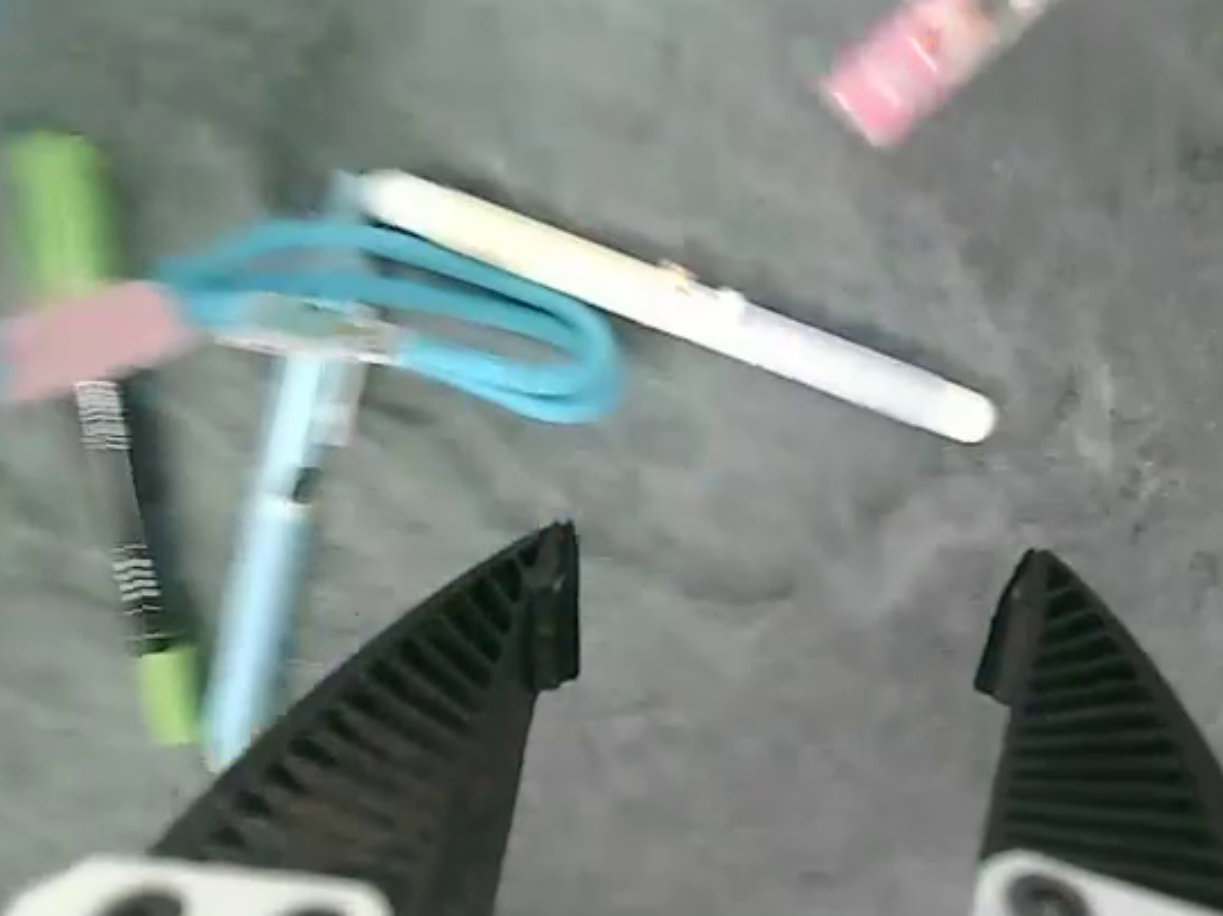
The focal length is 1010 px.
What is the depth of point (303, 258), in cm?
21.7
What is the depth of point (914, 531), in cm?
24.0
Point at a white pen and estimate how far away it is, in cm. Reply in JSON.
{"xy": [671, 301], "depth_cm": 22.1}
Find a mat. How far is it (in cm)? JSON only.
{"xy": [1190, 265], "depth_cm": 22.6}
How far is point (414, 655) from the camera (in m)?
0.105
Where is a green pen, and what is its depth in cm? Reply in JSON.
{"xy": [68, 222], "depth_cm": 20.8}
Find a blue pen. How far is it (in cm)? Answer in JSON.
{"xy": [267, 538], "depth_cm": 23.1}
